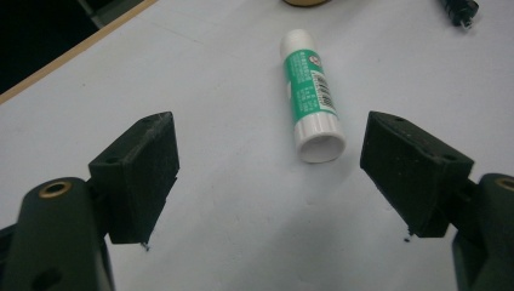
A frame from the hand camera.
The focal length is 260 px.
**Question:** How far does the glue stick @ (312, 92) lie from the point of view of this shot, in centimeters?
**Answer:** Depth: 14.6 cm.

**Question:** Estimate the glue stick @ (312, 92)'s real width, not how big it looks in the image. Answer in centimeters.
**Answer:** Maybe 2.3 cm.

